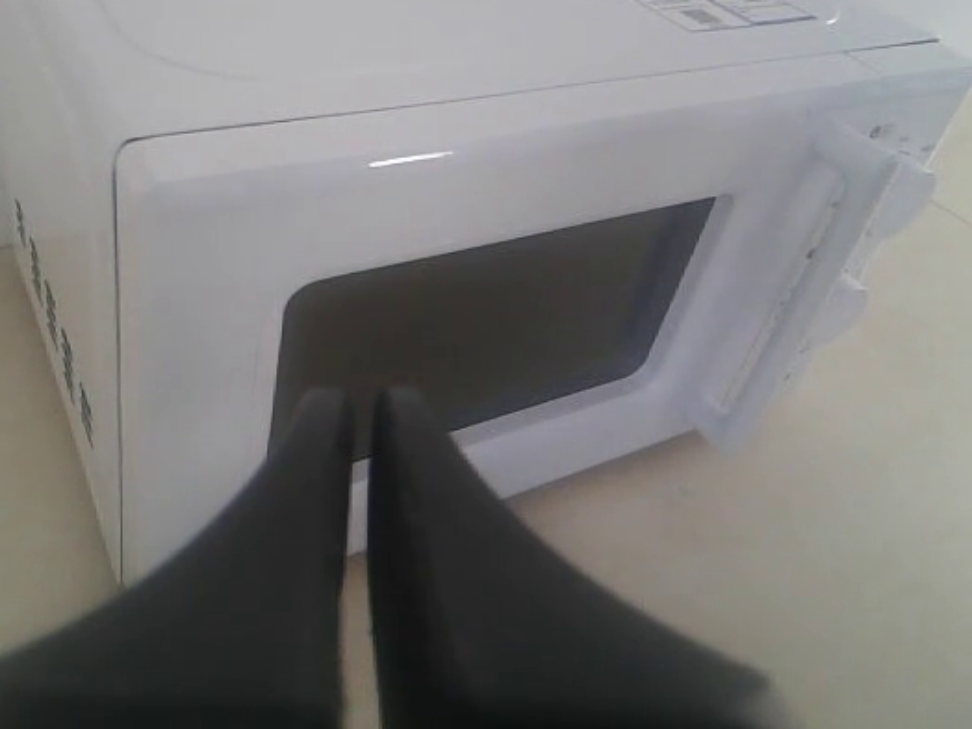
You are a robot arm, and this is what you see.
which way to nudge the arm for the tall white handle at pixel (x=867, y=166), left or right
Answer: right
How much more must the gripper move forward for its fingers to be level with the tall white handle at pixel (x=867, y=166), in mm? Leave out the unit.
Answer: 272
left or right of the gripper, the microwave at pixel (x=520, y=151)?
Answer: right
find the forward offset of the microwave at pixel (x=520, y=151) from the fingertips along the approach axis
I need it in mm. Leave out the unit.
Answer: 214
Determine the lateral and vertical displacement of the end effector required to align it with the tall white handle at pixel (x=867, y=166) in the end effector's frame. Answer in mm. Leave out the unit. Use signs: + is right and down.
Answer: [204, 33]
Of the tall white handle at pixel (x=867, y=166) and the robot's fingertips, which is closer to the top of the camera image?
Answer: the tall white handle at pixel (x=867, y=166)
